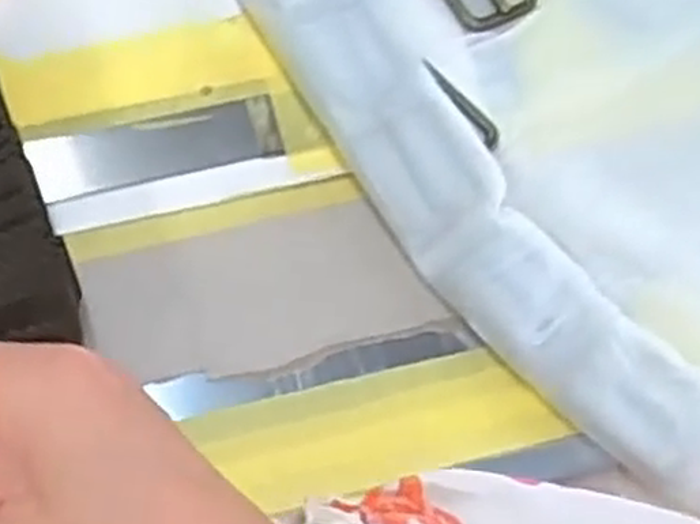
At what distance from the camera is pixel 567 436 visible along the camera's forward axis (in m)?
0.288

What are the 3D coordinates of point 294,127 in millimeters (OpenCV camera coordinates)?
(-18, -43, 321)

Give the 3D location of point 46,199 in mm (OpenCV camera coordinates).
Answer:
(-92, -19, 299)

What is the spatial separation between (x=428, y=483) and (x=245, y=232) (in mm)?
117

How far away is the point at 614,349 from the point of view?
0.947ft

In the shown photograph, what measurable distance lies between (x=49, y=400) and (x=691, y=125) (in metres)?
0.225

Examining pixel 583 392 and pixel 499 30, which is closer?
pixel 583 392

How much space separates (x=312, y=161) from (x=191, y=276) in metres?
0.054

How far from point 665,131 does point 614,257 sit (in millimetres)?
50

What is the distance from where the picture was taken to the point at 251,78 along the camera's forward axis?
1.077 feet

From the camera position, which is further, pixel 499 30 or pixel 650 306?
pixel 499 30

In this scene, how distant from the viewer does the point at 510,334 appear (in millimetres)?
293

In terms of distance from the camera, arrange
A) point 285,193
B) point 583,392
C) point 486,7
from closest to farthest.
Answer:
point 583,392 < point 285,193 < point 486,7

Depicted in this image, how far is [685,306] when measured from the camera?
0.300m

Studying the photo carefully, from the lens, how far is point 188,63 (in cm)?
33.0

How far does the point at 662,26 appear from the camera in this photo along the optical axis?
34.4 cm

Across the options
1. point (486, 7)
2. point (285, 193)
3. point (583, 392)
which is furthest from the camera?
point (486, 7)

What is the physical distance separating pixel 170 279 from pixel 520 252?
0.104 metres

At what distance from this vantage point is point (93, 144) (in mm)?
310

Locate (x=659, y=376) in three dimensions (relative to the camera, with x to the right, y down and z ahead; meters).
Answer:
(0.086, 0.032, 0.287)

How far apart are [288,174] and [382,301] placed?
0.169ft

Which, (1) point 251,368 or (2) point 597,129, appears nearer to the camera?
(1) point 251,368

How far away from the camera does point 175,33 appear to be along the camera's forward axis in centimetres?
33.5
